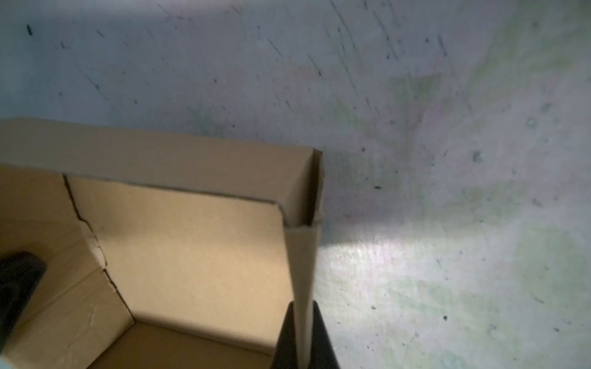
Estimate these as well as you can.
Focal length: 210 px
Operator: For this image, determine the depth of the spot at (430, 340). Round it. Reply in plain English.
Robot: It's 5 inches away.
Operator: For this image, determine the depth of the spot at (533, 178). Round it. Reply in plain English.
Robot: It's 3 inches away.
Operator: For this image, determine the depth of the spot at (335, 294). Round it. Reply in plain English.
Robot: It's 5 inches away.
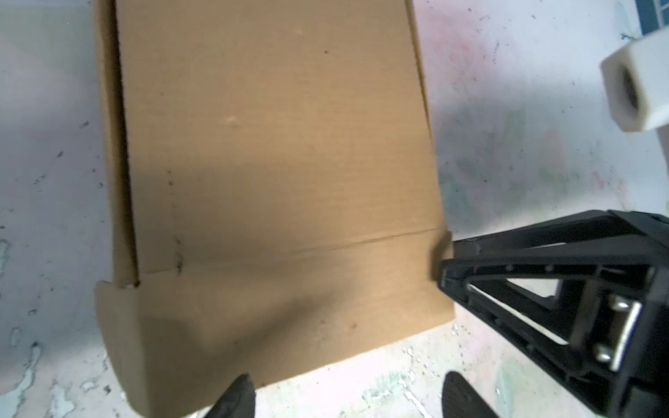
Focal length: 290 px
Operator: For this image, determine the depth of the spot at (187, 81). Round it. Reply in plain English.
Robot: It's 5 inches away.
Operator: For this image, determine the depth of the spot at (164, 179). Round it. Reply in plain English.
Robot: It's 4 inches away.
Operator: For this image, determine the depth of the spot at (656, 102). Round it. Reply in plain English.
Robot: It's 4 inches away.
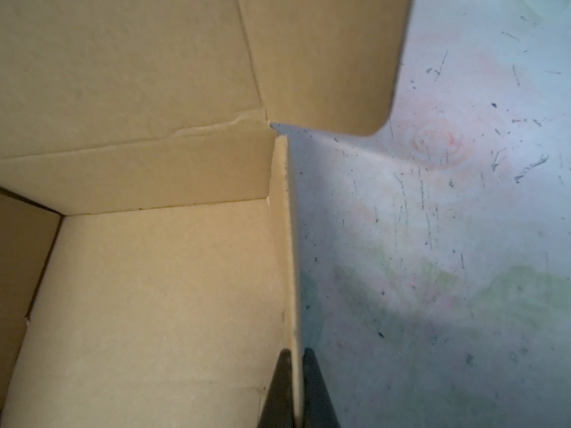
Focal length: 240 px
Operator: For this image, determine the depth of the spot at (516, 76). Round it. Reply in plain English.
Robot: It's 7 inches away.
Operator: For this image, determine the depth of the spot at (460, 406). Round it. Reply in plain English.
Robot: It's 4 inches away.
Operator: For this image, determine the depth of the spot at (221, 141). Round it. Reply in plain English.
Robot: It's 4 inches away.
